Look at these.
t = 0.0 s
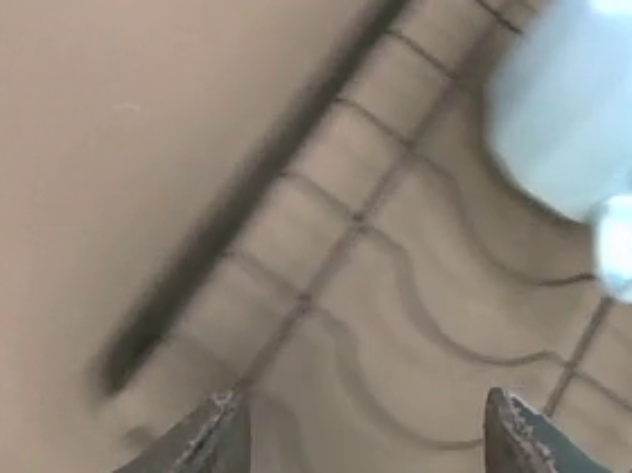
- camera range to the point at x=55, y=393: 11.6 in
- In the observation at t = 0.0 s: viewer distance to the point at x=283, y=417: 11.4 in
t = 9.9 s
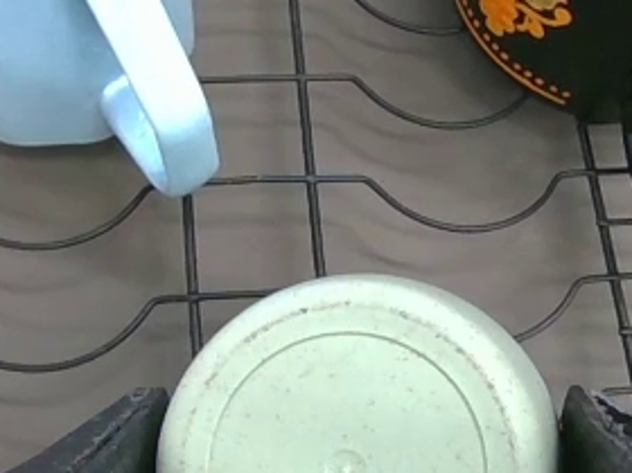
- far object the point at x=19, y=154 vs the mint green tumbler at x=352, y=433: the point at x=19, y=154
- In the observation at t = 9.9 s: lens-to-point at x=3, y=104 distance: 9.5 in
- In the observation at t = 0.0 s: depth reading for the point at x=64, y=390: 11.7 in
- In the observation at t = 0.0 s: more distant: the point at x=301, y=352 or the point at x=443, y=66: the point at x=443, y=66
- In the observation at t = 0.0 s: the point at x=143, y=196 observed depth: 12.7 in
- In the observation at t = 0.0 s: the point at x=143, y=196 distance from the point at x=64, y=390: 2.9 in
